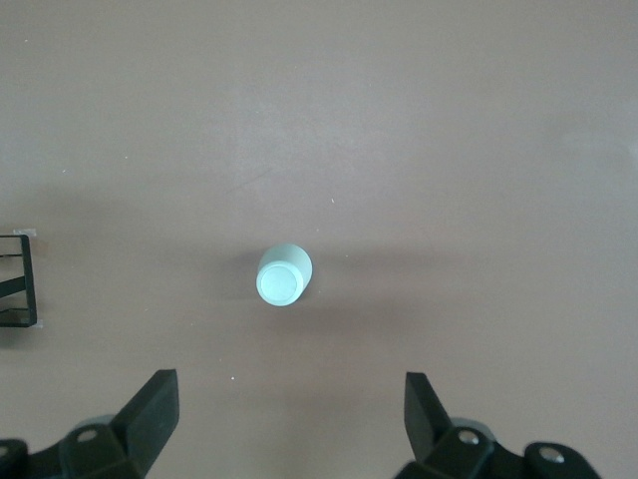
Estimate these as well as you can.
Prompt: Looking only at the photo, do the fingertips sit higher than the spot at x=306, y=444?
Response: yes

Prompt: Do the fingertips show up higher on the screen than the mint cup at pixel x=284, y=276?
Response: no

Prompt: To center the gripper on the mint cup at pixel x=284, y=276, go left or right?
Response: left

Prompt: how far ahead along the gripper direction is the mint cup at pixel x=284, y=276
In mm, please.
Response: 294

